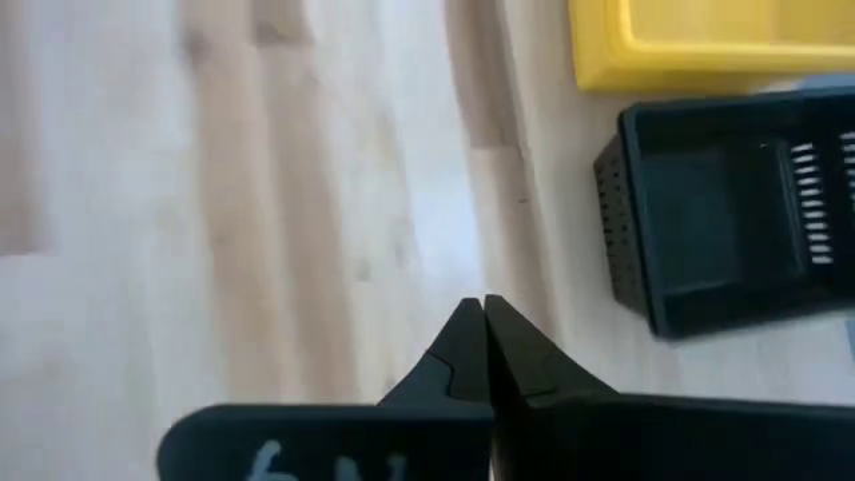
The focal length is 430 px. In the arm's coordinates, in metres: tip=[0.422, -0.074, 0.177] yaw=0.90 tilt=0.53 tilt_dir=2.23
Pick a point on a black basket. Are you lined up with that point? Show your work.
Black basket: pixel (728, 213)
Spot straight below the gripper: (413, 313)
Error right in the image ~ 0.201 m
Error up in the image ~ 0.065 m
Image right, in the arm's axes = (cos(yaw), sin(yaw)) = (cos(0.90), sin(0.90)) = (0.622, 0.783)
Image up, in the arm's axes = (-sin(yaw), cos(yaw)) = (-0.783, 0.622)
Move = error right * image right + error up * image up = 0.201 * (0.622, 0.783) + 0.065 * (-0.783, 0.622) = (0.074, 0.198) m
New position = tip + move = (0.422, -0.074) + (0.074, 0.198) = (0.496, 0.124) m
Length of the move = sqrt(0.074**2 + 0.198**2) = 0.211 m
Lined up (within 0.02 m)? 0.211 >= 0.02, so no
